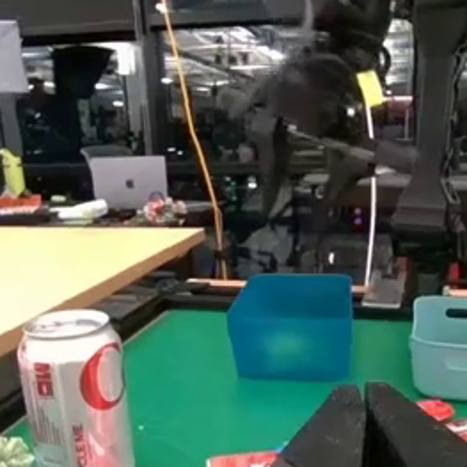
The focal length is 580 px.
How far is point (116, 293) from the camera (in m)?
0.957
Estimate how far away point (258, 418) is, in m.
0.508
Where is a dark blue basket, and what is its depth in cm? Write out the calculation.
Position in the image: (272, 356)
Edge pixels: (228, 326), (350, 326)
Apparent span = 350 - 228 = 122 px
Actual span ≈ 12.0 cm
Depth = focal length * actual span / apparent span = 580 * 12.0 / 122 = 57.0 cm
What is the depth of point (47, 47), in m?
3.219
